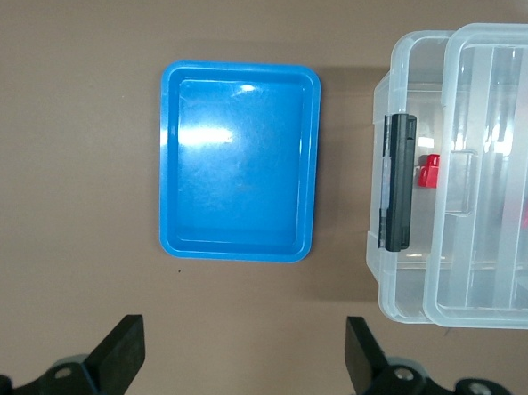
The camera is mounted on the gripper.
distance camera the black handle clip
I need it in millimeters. 440 millimetres
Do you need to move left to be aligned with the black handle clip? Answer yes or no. no
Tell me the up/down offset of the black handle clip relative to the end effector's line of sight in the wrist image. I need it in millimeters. 69 millimetres up
